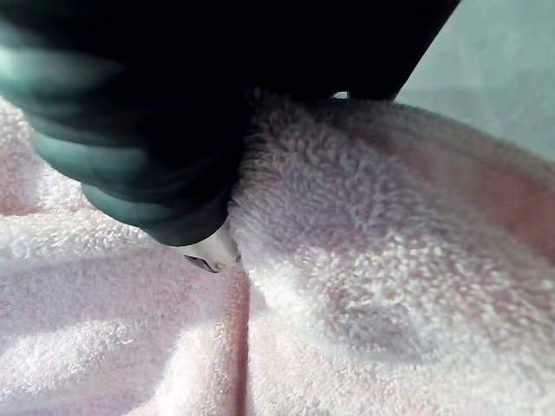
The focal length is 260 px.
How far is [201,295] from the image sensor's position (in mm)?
105

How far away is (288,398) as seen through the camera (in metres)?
0.099

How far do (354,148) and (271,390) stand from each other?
0.307ft

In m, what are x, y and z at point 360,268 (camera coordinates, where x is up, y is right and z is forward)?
(-0.014, 0.025, 0.071)

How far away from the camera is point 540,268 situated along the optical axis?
7.4 centimetres

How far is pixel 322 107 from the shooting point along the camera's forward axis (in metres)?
0.075

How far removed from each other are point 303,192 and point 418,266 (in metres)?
0.036

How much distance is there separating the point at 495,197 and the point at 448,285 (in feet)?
0.132

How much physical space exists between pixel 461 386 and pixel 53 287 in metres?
0.146

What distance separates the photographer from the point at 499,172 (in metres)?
0.092

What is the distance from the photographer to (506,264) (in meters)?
0.072

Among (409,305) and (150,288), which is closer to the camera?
(409,305)

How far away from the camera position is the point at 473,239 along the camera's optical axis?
0.070 meters

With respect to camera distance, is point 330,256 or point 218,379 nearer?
point 330,256

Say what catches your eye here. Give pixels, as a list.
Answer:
- towel (364, 287)

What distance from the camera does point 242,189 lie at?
0.233 ft

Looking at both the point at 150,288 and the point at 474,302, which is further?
the point at 150,288

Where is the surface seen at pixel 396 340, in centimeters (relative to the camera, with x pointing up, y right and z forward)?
(-3.8, 3.9, 8.0)
